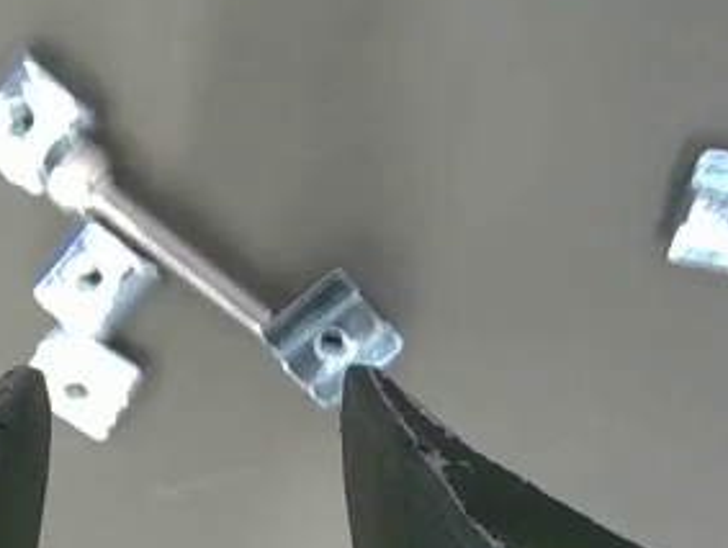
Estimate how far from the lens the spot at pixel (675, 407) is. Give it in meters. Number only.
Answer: 0.199
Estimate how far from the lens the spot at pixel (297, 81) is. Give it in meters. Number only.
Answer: 0.182
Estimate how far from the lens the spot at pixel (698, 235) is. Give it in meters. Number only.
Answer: 0.185
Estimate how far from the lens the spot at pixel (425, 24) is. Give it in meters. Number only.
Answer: 0.180
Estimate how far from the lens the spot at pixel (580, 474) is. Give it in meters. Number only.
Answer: 0.202
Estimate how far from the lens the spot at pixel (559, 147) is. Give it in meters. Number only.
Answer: 0.186
